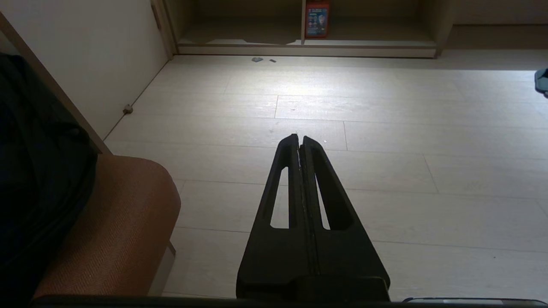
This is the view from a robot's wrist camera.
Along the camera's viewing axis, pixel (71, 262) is 14 in out.
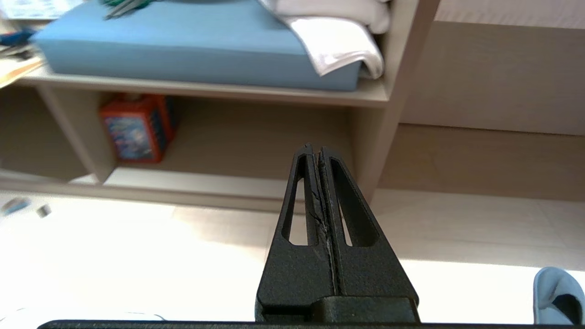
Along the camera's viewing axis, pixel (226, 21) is 27 in out.
